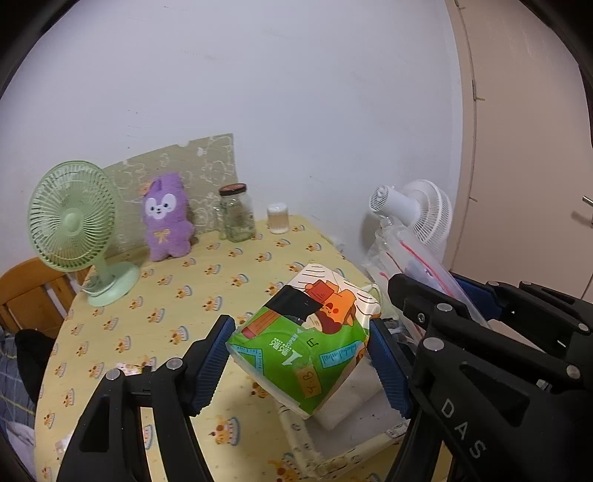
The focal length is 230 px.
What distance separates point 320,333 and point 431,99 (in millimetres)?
1068

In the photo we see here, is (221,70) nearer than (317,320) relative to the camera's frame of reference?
No

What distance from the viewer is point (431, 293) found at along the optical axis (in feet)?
0.30

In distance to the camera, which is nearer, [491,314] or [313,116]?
[491,314]

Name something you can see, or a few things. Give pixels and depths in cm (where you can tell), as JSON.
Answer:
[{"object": "purple plush rabbit", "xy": [167, 221], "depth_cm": 49.5}, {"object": "yellow table", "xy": [167, 297], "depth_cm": 40.3}, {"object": "fabric storage basket", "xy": [334, 451], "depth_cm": 16.8}, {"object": "small white cup", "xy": [278, 219], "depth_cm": 59.5}, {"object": "glass jar", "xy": [235, 213]}, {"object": "green desk fan", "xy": [74, 230]}]

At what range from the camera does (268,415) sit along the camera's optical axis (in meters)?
0.21

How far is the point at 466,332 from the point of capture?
0.197 ft

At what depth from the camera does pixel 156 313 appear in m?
0.36

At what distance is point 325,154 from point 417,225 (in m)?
0.37

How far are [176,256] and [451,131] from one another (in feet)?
4.05

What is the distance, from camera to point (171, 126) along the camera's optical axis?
467mm

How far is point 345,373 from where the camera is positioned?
0.322 ft

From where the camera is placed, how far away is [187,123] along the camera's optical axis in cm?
48.2

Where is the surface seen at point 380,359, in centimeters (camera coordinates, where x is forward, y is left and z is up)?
(9.1, -3.6, -4.5)

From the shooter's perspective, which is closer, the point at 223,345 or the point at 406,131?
the point at 223,345

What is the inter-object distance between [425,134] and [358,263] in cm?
64.9

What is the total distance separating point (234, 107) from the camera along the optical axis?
508 millimetres

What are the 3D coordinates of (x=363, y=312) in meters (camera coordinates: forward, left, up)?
(0.115, -0.034, -0.028)
